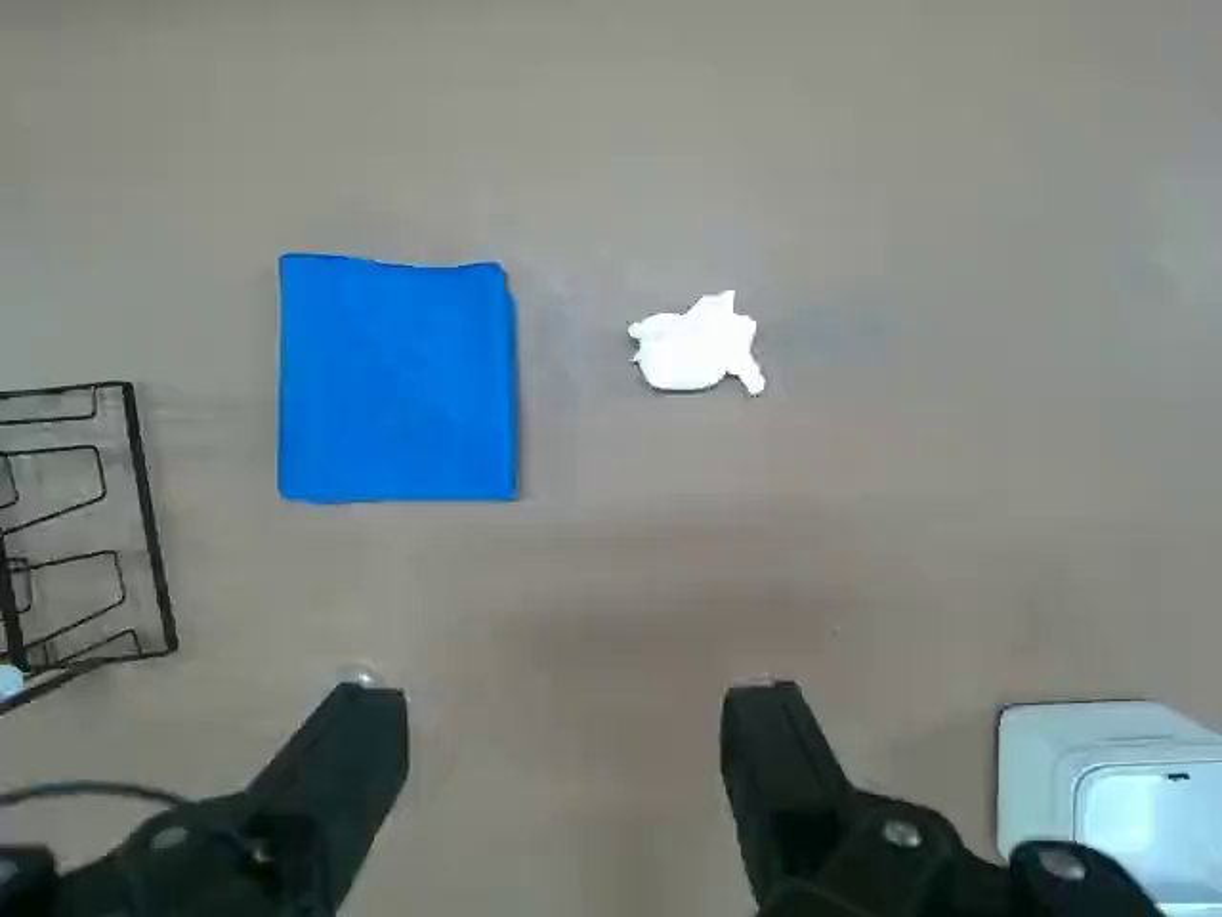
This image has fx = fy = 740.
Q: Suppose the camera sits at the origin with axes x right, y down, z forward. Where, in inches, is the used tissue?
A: (2.5, -3.5, 22.7)
